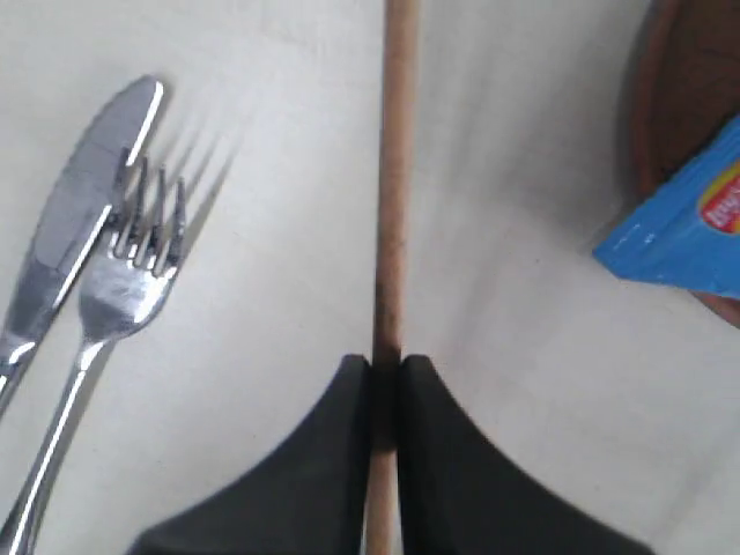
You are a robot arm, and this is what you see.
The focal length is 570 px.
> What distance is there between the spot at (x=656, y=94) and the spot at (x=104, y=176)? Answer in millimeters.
156
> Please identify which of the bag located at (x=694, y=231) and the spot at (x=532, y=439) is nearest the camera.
bag located at (x=694, y=231)
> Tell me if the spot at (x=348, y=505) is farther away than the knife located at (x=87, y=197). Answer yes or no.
no
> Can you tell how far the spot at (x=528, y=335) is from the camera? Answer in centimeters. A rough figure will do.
19
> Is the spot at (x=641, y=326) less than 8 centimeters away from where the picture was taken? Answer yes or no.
no
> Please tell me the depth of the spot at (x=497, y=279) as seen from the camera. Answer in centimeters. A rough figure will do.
18
